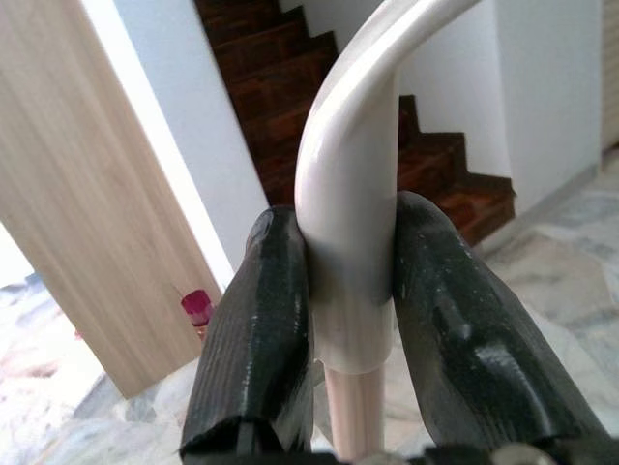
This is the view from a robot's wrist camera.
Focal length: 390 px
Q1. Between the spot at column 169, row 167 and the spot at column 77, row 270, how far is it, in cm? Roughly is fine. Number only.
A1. 44

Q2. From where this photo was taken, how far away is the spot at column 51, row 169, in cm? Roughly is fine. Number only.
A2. 105

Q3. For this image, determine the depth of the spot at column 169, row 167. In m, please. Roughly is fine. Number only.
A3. 1.01

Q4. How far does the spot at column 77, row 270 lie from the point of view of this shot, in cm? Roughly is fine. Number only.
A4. 113

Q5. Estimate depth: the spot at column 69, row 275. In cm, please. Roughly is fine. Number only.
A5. 112

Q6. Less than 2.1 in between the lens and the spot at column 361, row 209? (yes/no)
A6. no

